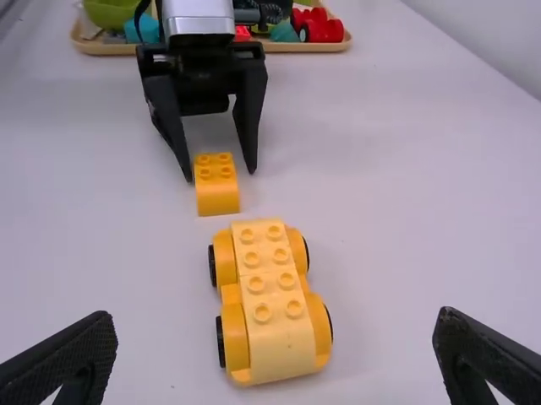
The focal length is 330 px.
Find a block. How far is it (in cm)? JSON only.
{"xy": [216, 186], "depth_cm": 24.3}
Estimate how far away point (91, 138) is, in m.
0.30
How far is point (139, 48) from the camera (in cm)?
24.4
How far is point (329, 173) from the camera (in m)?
0.29
